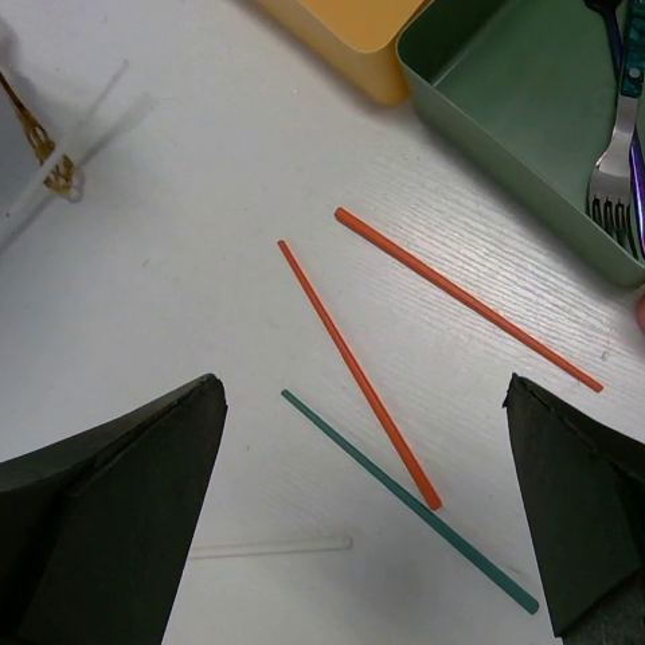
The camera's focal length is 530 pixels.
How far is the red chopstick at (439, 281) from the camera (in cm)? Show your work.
Actual span ~ 18.8 cm
Endpoints: (335, 211), (600, 390)
Span in pixels = sqrt((600 - 335)**2 + (390 - 211)**2) = 320 px
Depth = focal length * actual span / span in pixels = 530 * 18.8 / 320 = 31.1 cm
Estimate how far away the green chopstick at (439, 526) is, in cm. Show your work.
Actual span ~ 19.0 cm
Endpoints: (281, 392), (536, 609)
Span in pixels = sqrt((536 - 281)**2 + (609 - 392)**2) = 335 px
Depth = focal length * actual span / span in pixels = 530 * 19.0 / 335 = 30.1 cm
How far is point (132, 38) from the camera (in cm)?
37.7
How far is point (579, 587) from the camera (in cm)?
9.6
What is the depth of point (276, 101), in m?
0.349
